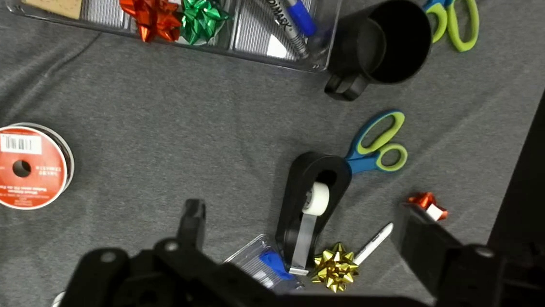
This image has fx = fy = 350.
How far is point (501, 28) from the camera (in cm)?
47.9
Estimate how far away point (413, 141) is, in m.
0.508
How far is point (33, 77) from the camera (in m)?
0.406
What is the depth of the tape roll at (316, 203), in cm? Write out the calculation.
Real span ≈ 4.2 cm
Edges: (312, 215), (322, 183)
Apparent span = √((322 − 312)² + (215 − 183)²) = 34 px
Depth = focal length × real span ÷ apparent span = 350 × 4.2 ÷ 34 = 43.2 cm
